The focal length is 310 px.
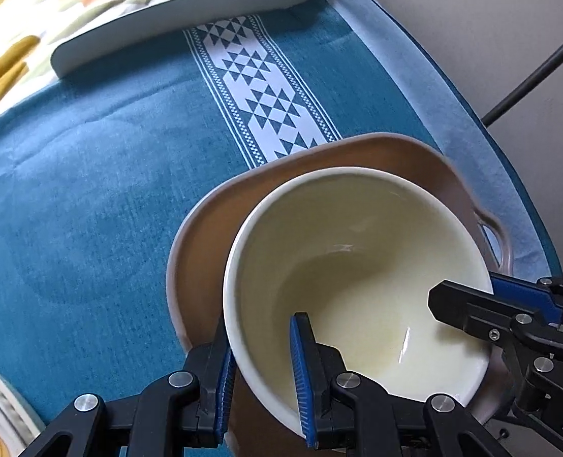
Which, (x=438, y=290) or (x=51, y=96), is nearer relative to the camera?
(x=438, y=290)

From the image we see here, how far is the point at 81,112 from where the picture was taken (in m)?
0.19

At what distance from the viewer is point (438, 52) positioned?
0.53 meters

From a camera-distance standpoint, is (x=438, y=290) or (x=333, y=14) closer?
(x=438, y=290)

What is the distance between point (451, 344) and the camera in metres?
0.12

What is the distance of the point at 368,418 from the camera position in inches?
2.41

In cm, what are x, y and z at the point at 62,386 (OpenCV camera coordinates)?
(-13.3, 9.5, 13.8)

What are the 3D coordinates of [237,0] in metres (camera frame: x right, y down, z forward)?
(-0.034, -0.195, 0.213)

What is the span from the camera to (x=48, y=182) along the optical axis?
17.5 cm

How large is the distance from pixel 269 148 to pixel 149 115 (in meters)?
0.09

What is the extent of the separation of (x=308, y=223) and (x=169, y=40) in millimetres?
208

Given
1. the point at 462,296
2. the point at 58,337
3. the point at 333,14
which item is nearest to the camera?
the point at 462,296

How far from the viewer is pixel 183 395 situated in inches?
2.70

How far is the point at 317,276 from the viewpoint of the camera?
5.70 inches

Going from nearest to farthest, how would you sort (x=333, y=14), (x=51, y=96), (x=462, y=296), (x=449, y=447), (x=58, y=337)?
(x=449, y=447) < (x=462, y=296) < (x=58, y=337) < (x=51, y=96) < (x=333, y=14)

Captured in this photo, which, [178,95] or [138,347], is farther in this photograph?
[178,95]

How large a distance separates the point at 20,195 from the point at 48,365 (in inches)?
4.88

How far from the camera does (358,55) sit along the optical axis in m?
0.23

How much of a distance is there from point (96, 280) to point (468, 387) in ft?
0.65

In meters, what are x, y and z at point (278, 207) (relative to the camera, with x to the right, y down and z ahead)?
(-0.001, -0.008, 0.117)

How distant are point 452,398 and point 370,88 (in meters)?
0.23

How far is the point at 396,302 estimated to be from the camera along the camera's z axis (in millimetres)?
144
